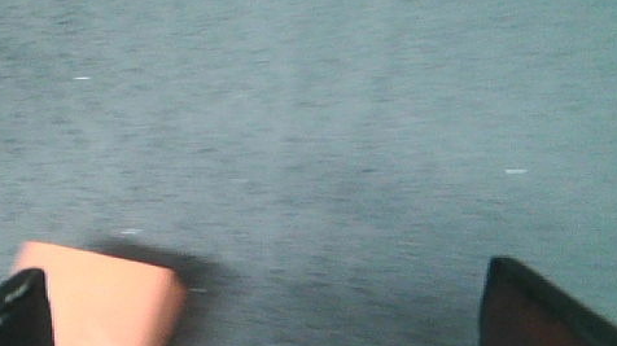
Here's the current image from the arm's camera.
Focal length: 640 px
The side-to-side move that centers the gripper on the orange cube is 2.5 in left.
